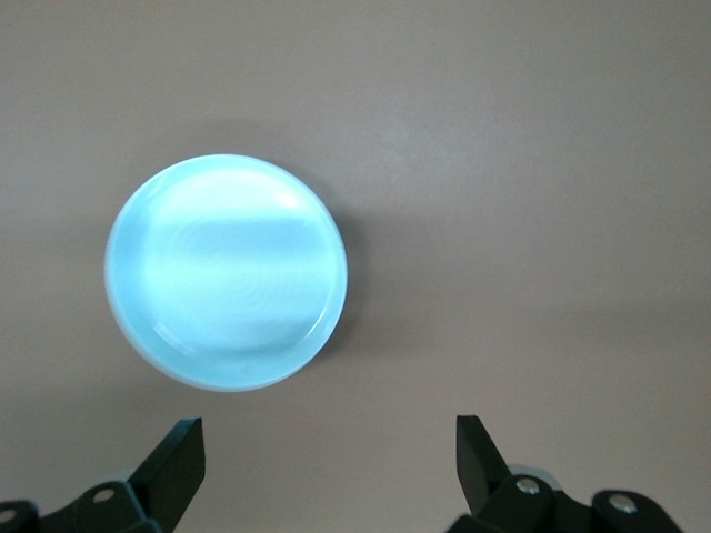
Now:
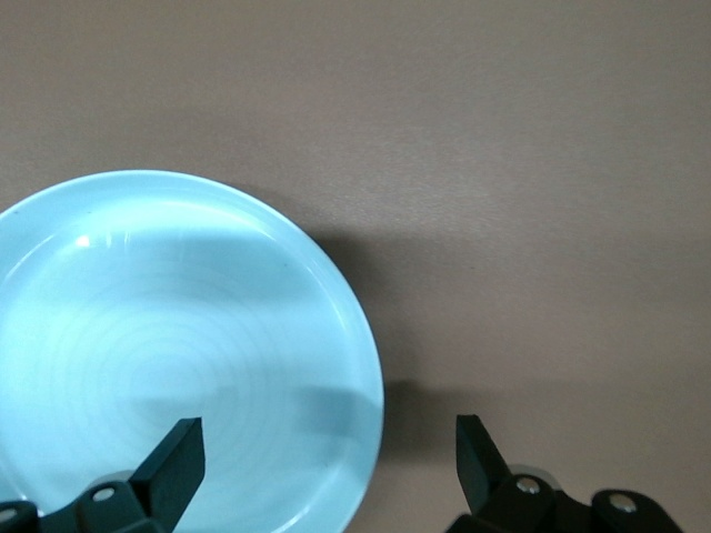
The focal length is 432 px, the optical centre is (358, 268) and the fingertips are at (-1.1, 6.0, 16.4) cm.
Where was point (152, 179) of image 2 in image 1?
[229, 161]
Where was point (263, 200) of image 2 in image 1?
[298, 177]
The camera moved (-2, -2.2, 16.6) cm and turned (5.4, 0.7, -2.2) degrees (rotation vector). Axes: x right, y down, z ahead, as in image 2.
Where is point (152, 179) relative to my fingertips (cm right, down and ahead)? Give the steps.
In image 1: (229, 161)
Lens distortion: small
Corrected for the turn = (229, 161) rotated by (-5.4, -0.7, 2.2) degrees = (229, 198)
Disparity in x = 229 - 152 = 77 px
Pixels from centre = 229 - 358 = -129 px
Depth = (focal length * move right - pixels from centre * move ahead) / disparity = (432 * (-2) - (-129) * 16.6) / 77 = (-864 - (-2141.4)) / 77 = 1277.4 / 77 = 16.6 cm
Right of the camera = (x - centre x) * depth / focal length = (152 - 358) * 16.6 / 432 = -7.9 cm
Down from the camera = (y - centre y) * depth / focal length = (179 - 268) * 16.6 / 432 = -3.4 cm
Offset = (right, down, depth) - fingertips = (-7.9, -3.4, 16.6) - (-1.1, 6.0, 16.4) = (-6.8, -9.4, 0.2) cm
Between the fingers? no
